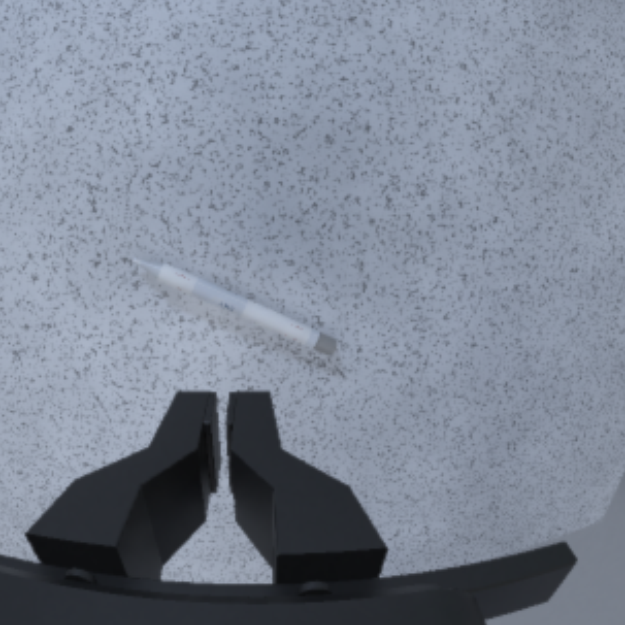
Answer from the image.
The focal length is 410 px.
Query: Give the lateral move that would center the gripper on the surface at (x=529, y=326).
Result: Right: 17.2 centimetres.
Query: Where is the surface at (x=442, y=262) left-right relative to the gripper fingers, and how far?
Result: Right: 10.5 centimetres.
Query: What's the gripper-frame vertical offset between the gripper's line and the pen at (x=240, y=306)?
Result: Up: 0.3 centimetres.
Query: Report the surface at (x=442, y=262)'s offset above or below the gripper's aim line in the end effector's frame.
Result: Up: 2.4 centimetres.
